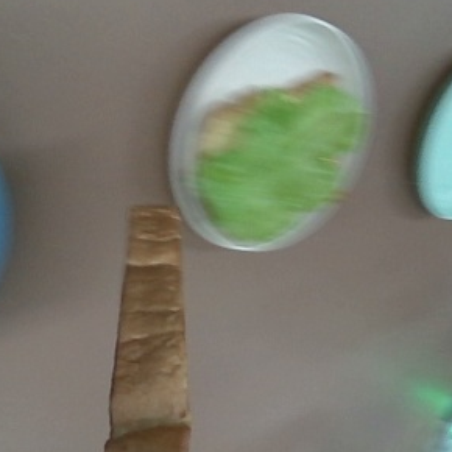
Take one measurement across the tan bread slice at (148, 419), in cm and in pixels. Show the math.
True size ≈ 1.8 cm
Edges: (111, 415), (188, 424)
Apparent size = √((188 - 111)² + (424 - 415)²) = 78 px
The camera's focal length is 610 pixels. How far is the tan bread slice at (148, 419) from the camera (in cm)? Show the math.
Depth = focal length × true size / apparent size = 610 × 1.8 / 78 = 14.1 cm
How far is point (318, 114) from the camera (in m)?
0.532
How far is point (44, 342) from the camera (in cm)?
49.6
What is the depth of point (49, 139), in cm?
42.3
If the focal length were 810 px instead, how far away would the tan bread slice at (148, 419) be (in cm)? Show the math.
Depth = focal length × true size / apparent size = 810 × 1.8 / 78 = 18.7 cm
